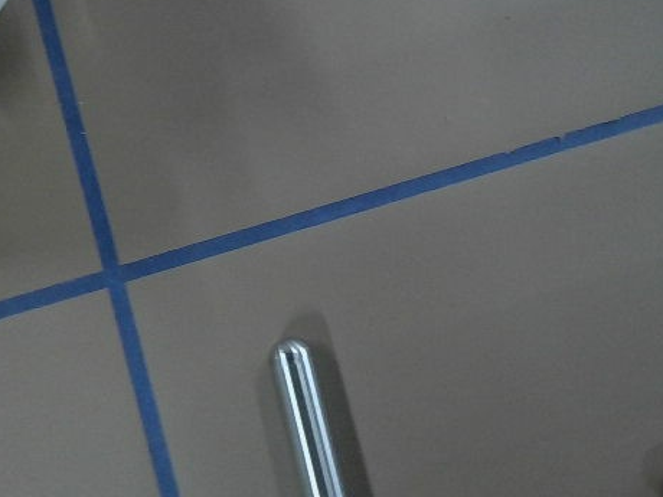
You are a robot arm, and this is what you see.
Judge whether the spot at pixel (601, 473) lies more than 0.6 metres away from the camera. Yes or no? No
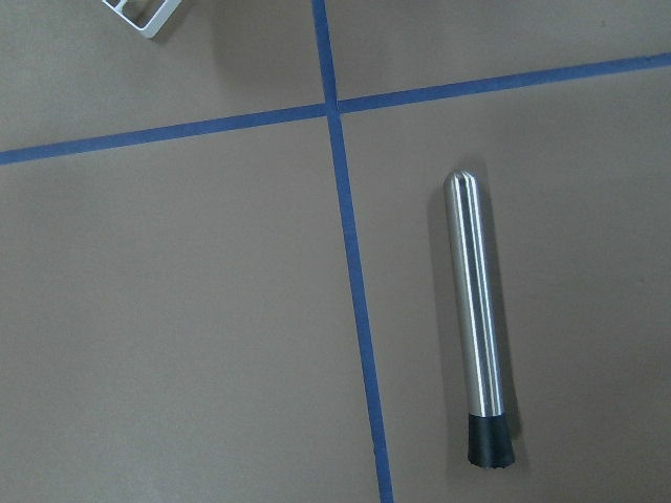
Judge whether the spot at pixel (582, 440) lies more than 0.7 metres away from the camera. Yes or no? No
